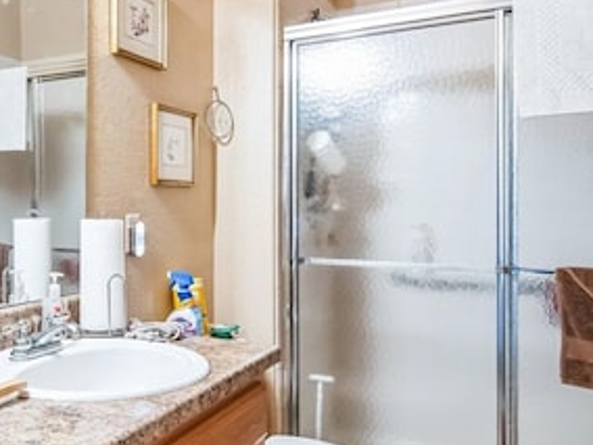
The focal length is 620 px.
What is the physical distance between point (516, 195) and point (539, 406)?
67cm

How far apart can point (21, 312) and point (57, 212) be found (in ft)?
0.91

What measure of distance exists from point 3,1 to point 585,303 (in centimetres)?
178

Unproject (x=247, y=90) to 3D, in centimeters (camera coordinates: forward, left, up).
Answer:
(226, 19, 48)

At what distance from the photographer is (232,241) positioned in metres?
2.26

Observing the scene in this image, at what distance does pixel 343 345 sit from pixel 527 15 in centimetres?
121

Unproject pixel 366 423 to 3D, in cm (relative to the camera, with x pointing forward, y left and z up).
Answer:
(232, -23, -72)

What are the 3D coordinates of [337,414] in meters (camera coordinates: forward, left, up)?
(2.34, -0.13, -0.71)

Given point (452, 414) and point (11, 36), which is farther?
point (452, 414)

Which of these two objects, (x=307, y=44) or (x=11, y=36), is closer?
(x=11, y=36)

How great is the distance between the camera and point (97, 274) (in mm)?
1489

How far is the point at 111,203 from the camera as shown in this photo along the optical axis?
1653 mm

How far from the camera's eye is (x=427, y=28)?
2206mm

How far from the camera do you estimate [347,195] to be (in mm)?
2300

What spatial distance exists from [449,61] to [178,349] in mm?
1384

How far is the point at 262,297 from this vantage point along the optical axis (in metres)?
2.22

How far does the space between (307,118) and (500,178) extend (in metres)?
0.66

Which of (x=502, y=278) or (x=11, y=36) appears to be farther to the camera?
(x=502, y=278)

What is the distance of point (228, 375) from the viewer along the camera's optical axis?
119cm

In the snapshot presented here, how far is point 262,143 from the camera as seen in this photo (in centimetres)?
225

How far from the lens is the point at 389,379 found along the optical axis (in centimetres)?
229
